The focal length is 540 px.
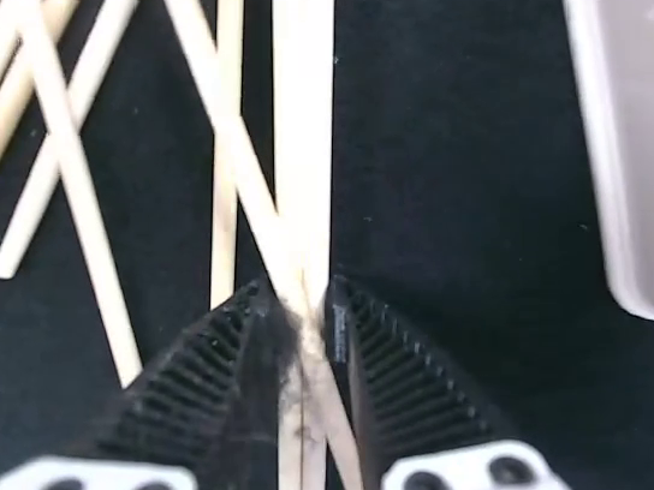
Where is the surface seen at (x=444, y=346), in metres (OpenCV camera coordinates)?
(0.033, 0.028, 0.153)

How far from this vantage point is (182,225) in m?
0.142

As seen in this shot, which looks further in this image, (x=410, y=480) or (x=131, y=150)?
(x=131, y=150)

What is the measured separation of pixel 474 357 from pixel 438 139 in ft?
0.204

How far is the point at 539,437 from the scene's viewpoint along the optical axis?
16.2 cm

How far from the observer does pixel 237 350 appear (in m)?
0.107

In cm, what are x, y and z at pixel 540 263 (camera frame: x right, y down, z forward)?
(5.8, 0.5, 14.7)

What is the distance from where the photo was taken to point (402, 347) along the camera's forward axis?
10.7 centimetres

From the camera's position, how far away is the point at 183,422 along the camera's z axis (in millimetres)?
91

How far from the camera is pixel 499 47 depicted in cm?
13.3

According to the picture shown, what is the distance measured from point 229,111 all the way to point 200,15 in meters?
0.023

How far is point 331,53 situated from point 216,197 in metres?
0.046

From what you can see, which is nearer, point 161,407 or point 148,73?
point 161,407

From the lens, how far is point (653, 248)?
135 millimetres

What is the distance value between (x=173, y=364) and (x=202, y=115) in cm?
6.4

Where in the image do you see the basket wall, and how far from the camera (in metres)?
(647, 124), 0.121 metres

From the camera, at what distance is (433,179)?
141mm
